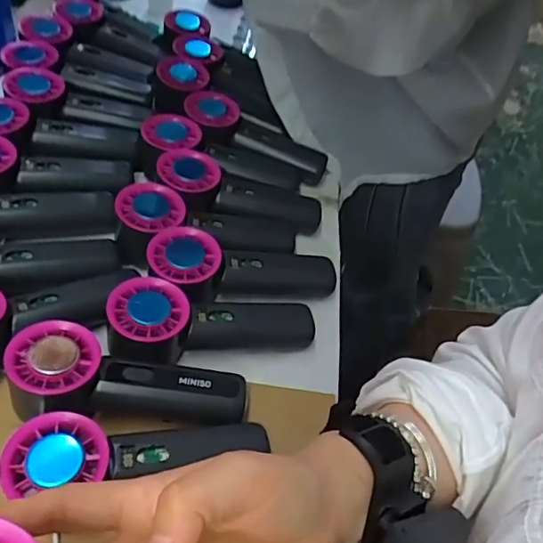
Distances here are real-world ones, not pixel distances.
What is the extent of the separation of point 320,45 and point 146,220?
201 mm

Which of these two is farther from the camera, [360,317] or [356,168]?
[360,317]

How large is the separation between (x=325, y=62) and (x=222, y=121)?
0.441ft

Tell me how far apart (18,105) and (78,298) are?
0.219m

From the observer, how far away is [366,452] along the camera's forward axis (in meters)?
0.269

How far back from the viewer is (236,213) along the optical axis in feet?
1.576

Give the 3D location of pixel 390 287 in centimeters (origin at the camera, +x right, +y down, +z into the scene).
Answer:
(18.1, 2.5, 80.8)

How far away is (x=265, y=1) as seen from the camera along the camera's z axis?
416 mm

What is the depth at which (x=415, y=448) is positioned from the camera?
11.47 inches

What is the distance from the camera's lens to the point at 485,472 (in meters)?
0.296

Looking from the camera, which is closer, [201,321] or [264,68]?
[201,321]

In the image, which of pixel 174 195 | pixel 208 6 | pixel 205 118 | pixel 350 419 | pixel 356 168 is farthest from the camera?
pixel 208 6

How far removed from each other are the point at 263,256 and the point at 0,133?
10.53 inches

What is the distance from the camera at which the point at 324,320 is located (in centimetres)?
45.1

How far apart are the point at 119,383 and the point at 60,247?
0.153 meters

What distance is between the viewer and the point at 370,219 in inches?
27.30

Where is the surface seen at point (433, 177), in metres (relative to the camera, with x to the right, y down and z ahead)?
(0.196, -0.114, 0.645)

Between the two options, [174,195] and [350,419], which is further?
[174,195]

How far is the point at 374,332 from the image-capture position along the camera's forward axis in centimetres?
87.2

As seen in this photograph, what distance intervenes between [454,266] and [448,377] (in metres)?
0.735

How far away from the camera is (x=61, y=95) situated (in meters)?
0.529

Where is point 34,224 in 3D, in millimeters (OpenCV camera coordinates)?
(-200, -39, 446)

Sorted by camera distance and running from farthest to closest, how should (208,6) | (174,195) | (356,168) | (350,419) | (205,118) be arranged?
(208,6)
(356,168)
(205,118)
(174,195)
(350,419)
